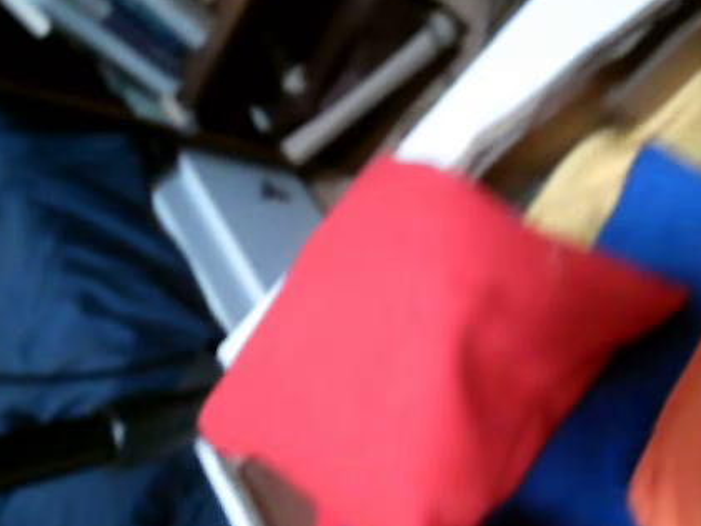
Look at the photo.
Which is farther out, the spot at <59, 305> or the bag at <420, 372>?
the spot at <59, 305>
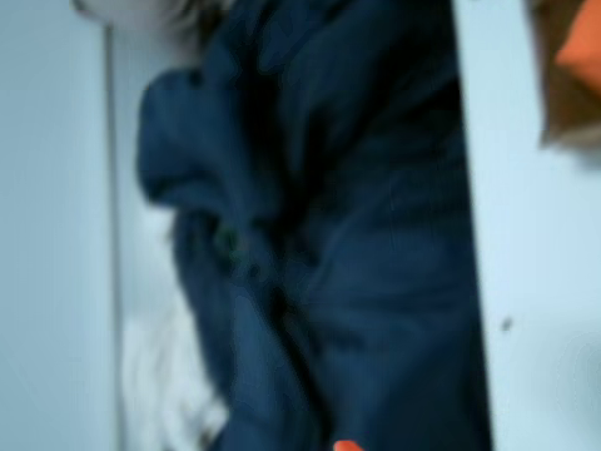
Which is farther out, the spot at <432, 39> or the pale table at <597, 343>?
the spot at <432, 39>
